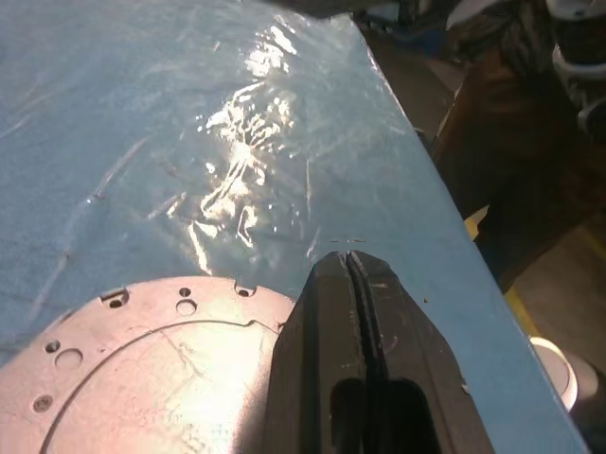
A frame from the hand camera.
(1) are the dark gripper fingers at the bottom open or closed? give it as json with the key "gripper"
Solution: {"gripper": "closed"}
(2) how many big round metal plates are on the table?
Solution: there's one big round metal plate.
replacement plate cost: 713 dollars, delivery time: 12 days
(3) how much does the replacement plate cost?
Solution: the replacement plate costs 713 dollars.
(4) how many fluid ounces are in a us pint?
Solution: there are 16 fluid ounces in a us pint.
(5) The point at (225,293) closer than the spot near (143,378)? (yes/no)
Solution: no
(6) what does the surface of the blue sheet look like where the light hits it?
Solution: shiny and wrinkled
